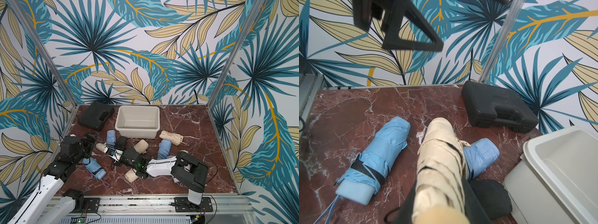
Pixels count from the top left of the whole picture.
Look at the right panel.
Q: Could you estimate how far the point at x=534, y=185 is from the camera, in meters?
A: I'd say 0.207 m.
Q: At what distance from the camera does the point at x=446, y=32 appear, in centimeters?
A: The point at x=446, y=32 sits about 50.2 cm away.
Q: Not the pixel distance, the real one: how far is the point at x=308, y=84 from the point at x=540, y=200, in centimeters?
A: I'd say 62.3 cm.
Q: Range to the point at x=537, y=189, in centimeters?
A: About 20.5 cm from the camera.
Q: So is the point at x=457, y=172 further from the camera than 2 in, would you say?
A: Yes.
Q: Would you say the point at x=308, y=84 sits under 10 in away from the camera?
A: No.
